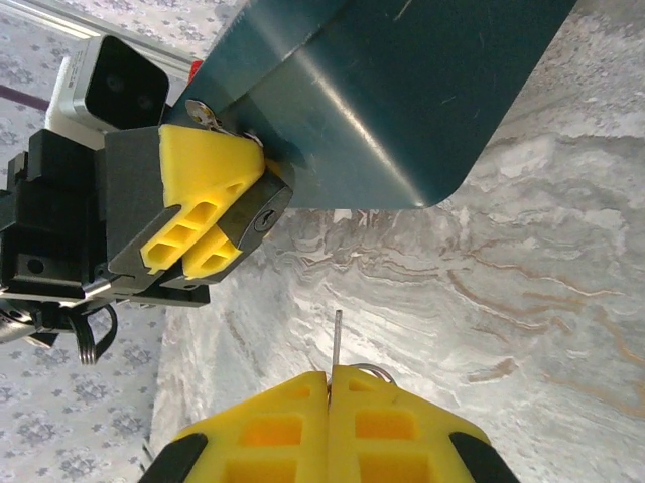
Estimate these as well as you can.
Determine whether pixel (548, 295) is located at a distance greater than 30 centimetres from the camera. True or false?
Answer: False
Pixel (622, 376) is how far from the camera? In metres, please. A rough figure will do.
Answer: 0.13
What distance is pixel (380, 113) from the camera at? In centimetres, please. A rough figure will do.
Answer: 10
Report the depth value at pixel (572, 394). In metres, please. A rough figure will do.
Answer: 0.14
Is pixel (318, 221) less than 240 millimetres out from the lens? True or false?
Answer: False
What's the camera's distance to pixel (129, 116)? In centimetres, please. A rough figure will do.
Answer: 18
